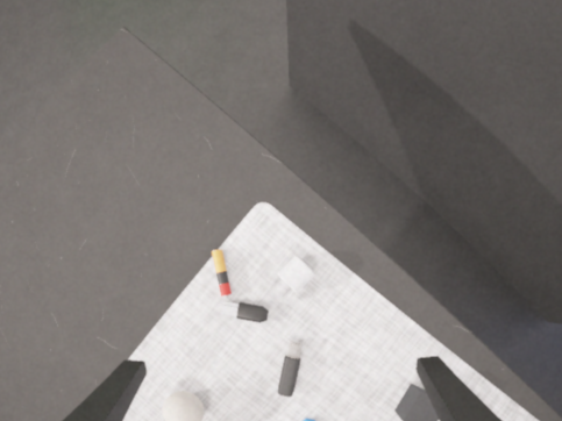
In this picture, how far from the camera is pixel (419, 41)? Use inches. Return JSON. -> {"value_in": 20.3}
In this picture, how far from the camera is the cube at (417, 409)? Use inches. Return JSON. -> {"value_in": 11.8}
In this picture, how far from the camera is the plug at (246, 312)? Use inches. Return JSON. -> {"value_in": 13.5}
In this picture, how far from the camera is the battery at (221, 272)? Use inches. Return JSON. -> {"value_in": 13.8}
